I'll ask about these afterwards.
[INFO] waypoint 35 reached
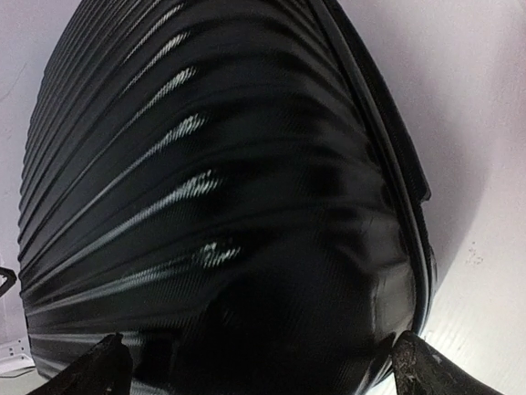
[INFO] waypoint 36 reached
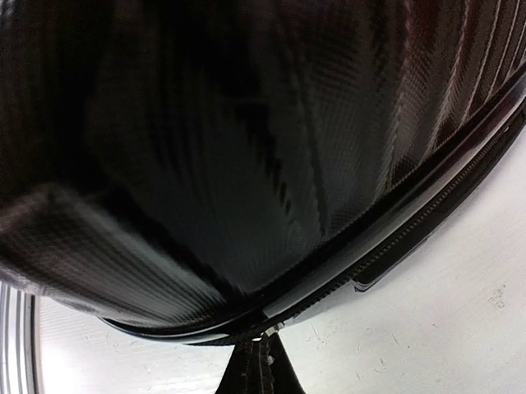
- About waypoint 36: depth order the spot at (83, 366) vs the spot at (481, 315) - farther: The spot at (83, 366)
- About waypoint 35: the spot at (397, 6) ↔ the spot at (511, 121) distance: 16.2 cm
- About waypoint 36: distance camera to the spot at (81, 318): 22.2 cm
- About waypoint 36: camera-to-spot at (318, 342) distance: 17.3 cm
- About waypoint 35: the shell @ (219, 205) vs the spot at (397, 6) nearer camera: The shell @ (219, 205)
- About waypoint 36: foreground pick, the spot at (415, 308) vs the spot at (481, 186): The spot at (415, 308)
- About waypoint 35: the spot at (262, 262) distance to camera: 8.6 cm
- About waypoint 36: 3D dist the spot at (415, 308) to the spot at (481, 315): 5.4 cm
